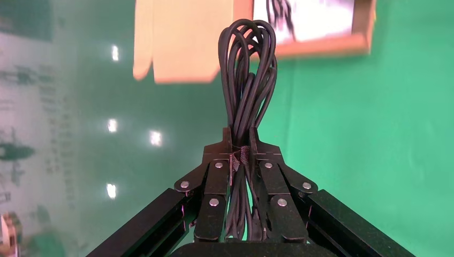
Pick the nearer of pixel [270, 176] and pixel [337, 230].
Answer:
Pixel [337, 230]
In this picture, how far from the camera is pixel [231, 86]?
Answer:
15.1 centimetres
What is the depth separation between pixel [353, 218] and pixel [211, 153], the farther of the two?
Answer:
4.5 centimetres
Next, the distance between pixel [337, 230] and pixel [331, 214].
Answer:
0.6 centimetres
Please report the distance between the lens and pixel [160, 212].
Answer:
8.8 centimetres
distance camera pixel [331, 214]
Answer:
8.9 centimetres
